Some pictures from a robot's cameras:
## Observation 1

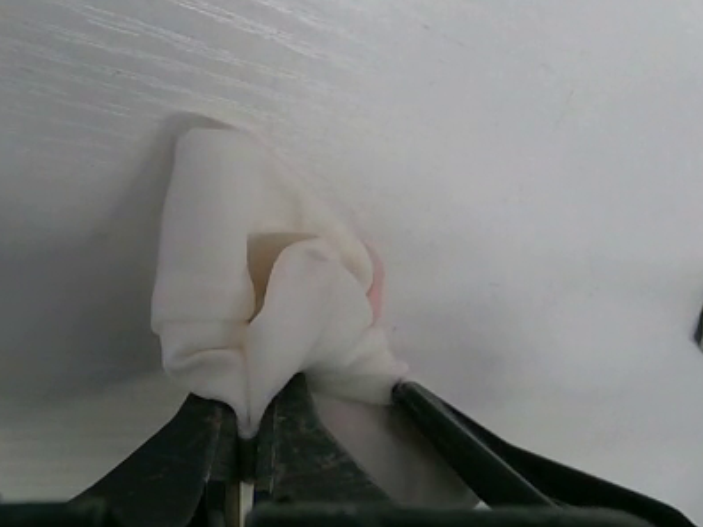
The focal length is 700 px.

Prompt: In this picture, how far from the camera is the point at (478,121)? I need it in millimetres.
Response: It's about 161 mm away.

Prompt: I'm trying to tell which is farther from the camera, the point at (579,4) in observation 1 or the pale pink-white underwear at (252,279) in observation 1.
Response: The point at (579,4) in observation 1 sits farther back.

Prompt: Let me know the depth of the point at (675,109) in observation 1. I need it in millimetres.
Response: Approximately 203 mm.

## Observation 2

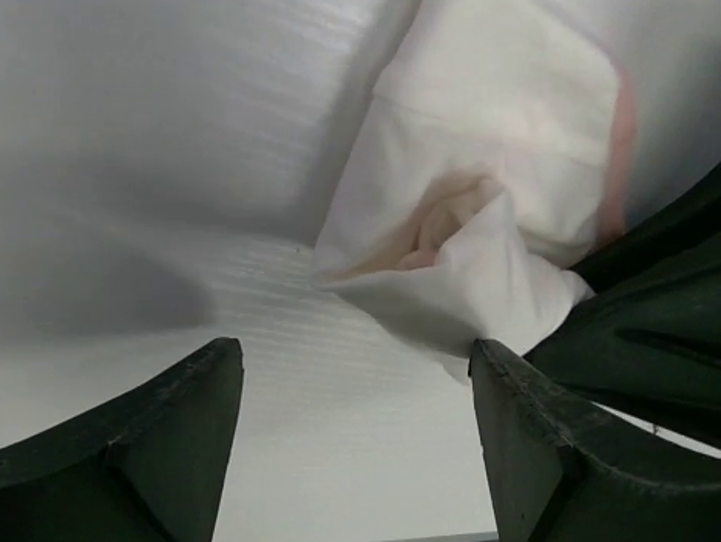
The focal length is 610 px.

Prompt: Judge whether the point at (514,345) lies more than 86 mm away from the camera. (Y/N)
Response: Y

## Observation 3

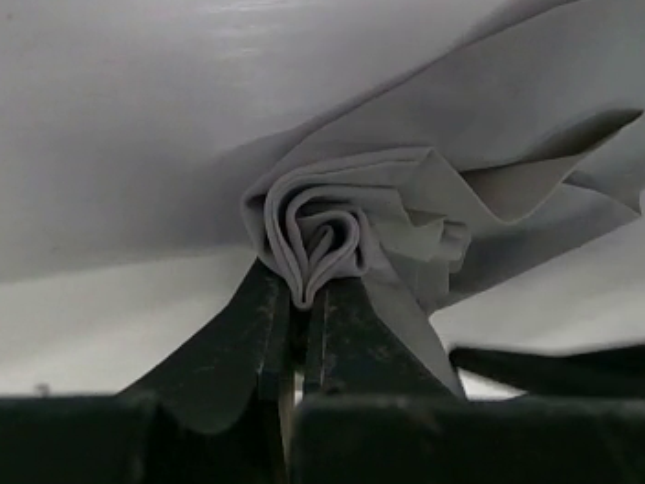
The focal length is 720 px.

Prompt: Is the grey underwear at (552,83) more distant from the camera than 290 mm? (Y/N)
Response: N

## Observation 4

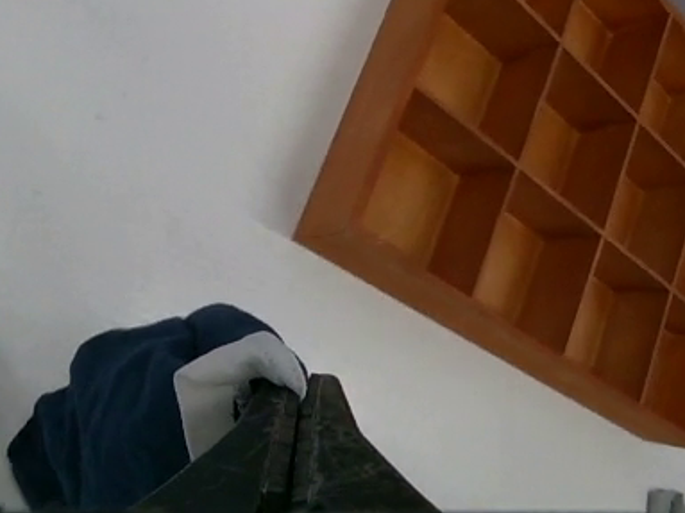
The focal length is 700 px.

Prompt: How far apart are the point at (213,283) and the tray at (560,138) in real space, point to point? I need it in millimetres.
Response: It comes to 265 mm.

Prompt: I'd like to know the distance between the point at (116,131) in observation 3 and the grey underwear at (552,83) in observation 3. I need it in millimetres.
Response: roughly 86 mm

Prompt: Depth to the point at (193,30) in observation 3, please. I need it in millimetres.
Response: Looks like 105 mm.

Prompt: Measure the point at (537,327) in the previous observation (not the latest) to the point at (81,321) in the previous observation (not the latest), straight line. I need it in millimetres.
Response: The distance is about 164 mm.

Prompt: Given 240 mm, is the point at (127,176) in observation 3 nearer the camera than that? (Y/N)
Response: Y

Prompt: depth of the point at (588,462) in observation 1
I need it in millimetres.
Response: The camera is 335 mm from the point at (588,462) in observation 1.

